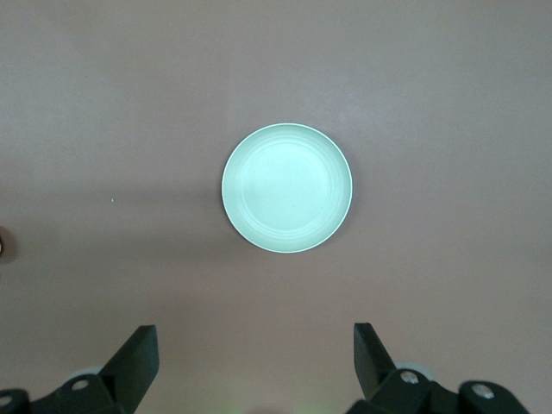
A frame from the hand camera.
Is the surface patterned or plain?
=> Plain, with a slight sheen
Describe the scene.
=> A round, pale mint-green plate sits on a plain greyish-brown surface. Two black gripper fingers reach in from the bottom corners, and a small dark round object is partly visible at the left edge.
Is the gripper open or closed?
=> Open
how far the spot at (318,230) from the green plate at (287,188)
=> 9.3 cm
